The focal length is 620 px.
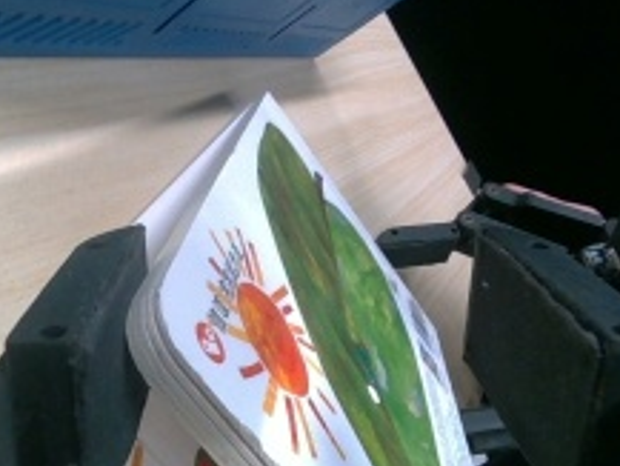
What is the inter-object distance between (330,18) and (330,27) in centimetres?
1.5

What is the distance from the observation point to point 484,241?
9.9cm

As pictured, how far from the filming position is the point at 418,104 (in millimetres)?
510

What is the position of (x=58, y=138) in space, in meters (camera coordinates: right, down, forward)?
(-0.067, -0.025, 0.160)

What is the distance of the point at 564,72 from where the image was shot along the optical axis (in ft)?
3.123

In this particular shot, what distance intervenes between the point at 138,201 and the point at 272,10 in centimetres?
9.9

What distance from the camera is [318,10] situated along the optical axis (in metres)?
0.263

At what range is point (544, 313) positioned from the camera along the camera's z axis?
0.270 feet

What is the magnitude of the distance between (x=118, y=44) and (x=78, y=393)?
14.8 centimetres

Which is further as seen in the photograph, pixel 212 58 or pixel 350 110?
pixel 350 110

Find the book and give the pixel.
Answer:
[318,321]

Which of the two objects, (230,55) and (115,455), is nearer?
(115,455)

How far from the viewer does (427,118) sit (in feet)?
1.684

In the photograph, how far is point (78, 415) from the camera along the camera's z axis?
0.208 feet

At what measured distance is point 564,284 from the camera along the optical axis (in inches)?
3.24

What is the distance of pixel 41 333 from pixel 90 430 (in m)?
0.012

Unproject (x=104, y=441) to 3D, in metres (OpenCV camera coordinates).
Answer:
(-0.024, 0.024, 0.070)

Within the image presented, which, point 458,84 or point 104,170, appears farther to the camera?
point 458,84
